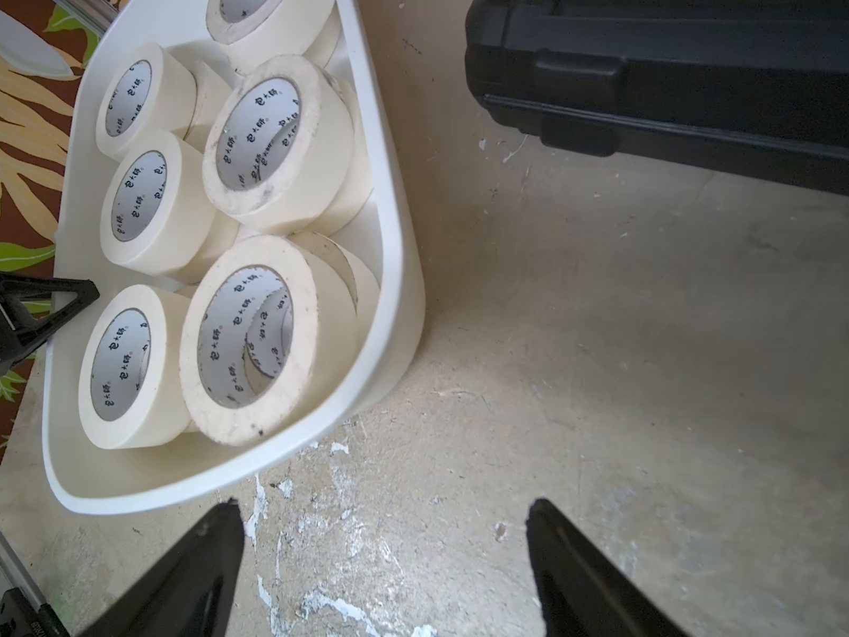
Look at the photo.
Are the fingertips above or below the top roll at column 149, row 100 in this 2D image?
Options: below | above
below
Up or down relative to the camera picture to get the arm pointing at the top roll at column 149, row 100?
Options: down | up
up
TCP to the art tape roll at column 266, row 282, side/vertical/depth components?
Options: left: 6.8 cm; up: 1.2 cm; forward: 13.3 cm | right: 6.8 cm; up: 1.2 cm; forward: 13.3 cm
left: 6.8 cm; up: 1.2 cm; forward: 13.3 cm
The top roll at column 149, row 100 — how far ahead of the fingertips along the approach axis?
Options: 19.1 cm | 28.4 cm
28.4 cm
